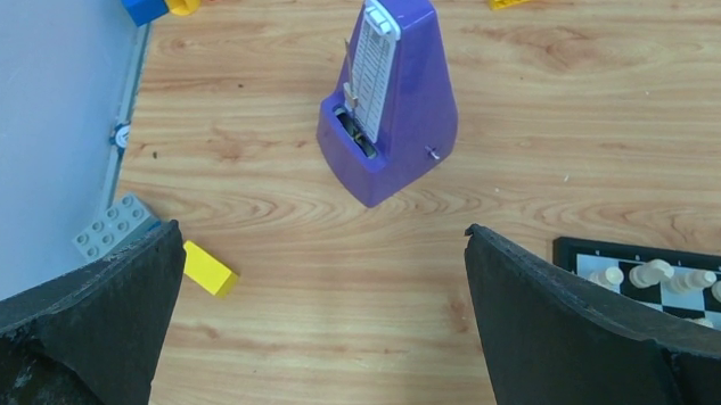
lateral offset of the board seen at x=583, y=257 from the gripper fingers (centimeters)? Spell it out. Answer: Twenty-one centimetres to the right
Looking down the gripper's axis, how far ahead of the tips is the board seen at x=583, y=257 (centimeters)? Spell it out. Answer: Twelve centimetres
